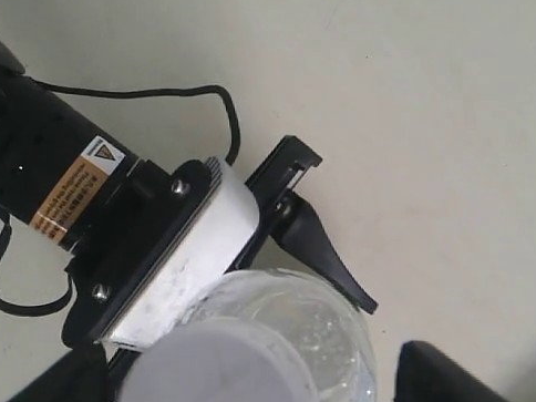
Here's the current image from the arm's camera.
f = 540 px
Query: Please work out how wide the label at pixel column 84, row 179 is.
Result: 1.6 centimetres
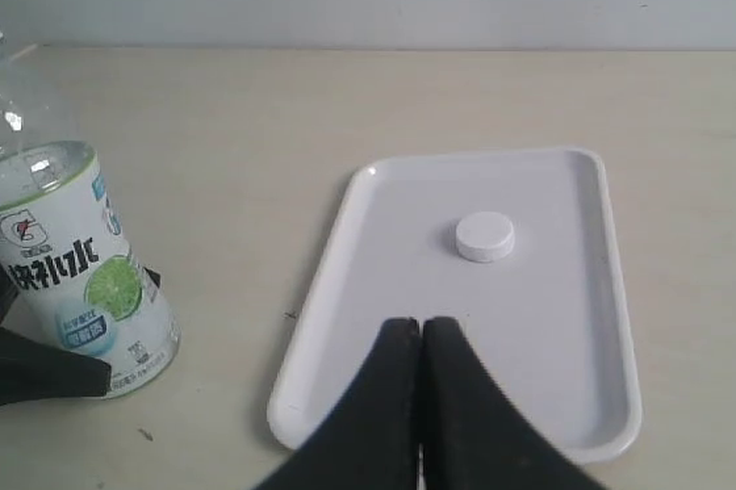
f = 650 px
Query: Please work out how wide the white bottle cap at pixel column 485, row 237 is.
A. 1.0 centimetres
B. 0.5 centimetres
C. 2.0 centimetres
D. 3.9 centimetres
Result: D. 3.9 centimetres
